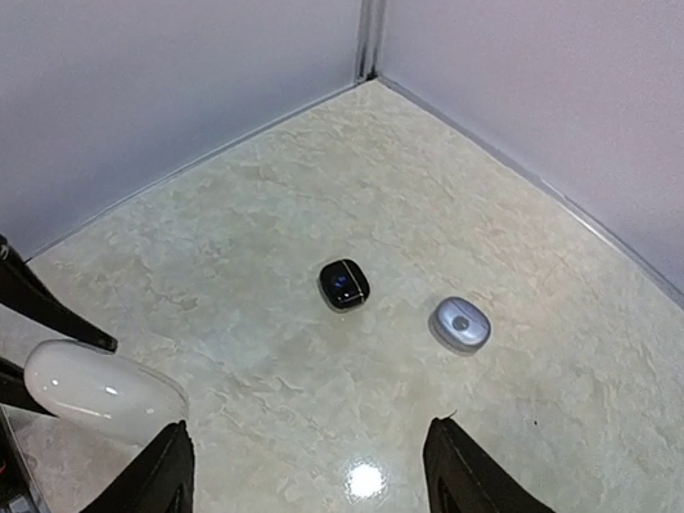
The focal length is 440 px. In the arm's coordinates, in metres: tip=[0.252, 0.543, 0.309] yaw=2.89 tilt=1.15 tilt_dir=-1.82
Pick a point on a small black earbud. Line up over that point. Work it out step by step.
Small black earbud: at (343, 283)
Spot straight below the gripper: (311, 511)
Offset right in the image ≈ 0.038 m
Offset up in the image ≈ 0.220 m
Image right, in the arm's axes = (cos(yaw), sin(yaw)) = (cos(2.89), sin(2.89)) = (-0.969, 0.249)
Image up, in the arm's axes = (-sin(yaw), cos(yaw)) = (-0.249, -0.969)
Move = offset right × image right + offset up × image up = 0.038 × (-0.969, 0.249) + 0.220 × (-0.249, -0.969) = (-0.092, -0.204) m
Goal = tip + move = (0.252, 0.543) + (-0.092, -0.204) = (0.160, 0.339) m
Distance to move = √((-0.092)² + (-0.204)²) = 0.224 m
Lined up to begin with (within 0.02 m)? 0.224 ≥ 0.02, so no
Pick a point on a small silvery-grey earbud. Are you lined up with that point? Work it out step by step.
Small silvery-grey earbud: at (459, 324)
Spot straight below the gripper: (311, 511)
Offset right in the image ≈ 0.150 m
Offset up in the image ≈ 0.166 m
Image right, in the arm's axes = (cos(yaw), sin(yaw)) = (cos(2.89), sin(2.89)) = (-0.969, 0.249)
Image up, in the arm's axes = (-sin(yaw), cos(yaw)) = (-0.249, -0.969)
Move = offset right × image right + offset up × image up = 0.150 × (-0.969, 0.249) + 0.166 × (-0.249, -0.969) = (-0.187, -0.124) m
Goal = tip + move = (0.252, 0.543) + (-0.187, -0.124) = (0.065, 0.419) m
Distance to move = √((-0.187)² + (-0.124)²) = 0.224 m
Lined up (within 0.02 m)? 0.224 ≥ 0.02, so no
